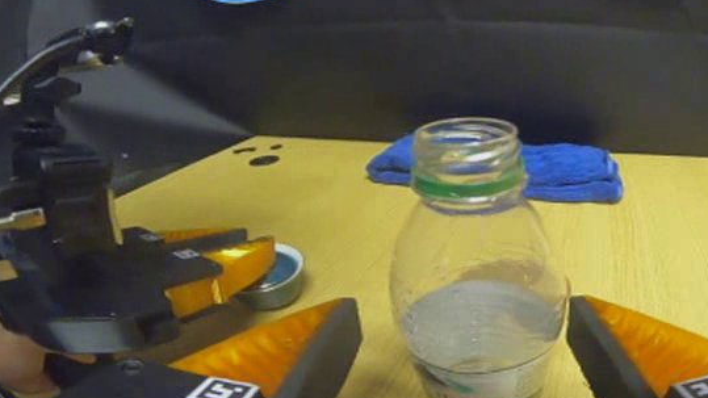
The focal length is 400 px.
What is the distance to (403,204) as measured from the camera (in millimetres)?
533

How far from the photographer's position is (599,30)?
0.407 meters

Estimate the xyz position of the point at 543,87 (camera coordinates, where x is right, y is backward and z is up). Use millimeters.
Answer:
(271, -516, 188)

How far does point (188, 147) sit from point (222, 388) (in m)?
0.804

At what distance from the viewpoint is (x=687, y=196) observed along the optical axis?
386 mm

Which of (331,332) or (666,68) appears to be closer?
(331,332)

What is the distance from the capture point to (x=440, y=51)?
538mm

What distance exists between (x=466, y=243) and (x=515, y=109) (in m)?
0.519

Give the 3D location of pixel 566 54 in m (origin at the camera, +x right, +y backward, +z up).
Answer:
(0.284, -0.458, 0.229)

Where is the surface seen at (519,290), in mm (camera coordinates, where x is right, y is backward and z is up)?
(54, -123, -36)

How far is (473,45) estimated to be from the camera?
0.509m

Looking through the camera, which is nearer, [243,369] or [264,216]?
[243,369]

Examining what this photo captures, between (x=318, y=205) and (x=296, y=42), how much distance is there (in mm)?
310

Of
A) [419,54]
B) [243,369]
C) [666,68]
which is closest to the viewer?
[243,369]

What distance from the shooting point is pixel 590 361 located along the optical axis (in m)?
0.103

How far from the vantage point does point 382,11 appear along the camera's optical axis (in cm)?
51.8

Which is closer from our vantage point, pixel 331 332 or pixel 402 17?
pixel 331 332

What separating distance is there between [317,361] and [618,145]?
2.046ft

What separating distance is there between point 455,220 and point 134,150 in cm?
85.7

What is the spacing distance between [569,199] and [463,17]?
0.319 m

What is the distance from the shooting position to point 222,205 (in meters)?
0.628

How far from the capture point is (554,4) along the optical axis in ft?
1.342

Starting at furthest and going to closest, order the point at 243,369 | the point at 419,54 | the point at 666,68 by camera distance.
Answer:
1. the point at 419,54
2. the point at 666,68
3. the point at 243,369
